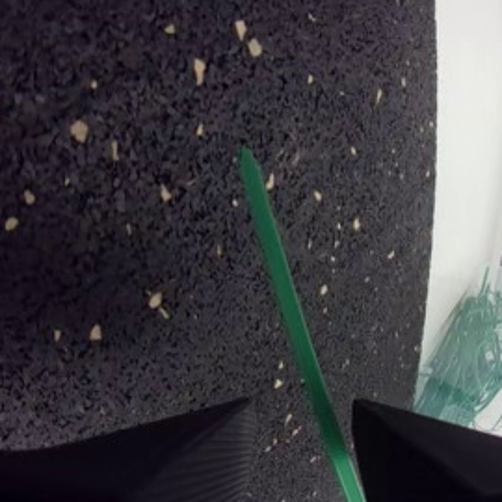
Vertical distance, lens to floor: 4.0 inches.
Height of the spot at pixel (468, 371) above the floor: 1.6 inches.
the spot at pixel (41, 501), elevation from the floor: 2.7 inches.
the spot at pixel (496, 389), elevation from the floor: 3.1 inches.
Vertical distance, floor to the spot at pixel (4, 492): 2.6 inches.
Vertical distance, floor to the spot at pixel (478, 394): 2.5 inches.
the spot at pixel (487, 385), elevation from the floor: 2.6 inches.
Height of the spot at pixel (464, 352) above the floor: 1.1 inches.
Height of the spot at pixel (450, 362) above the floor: 0.7 inches.
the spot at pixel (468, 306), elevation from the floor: 0.0 inches.
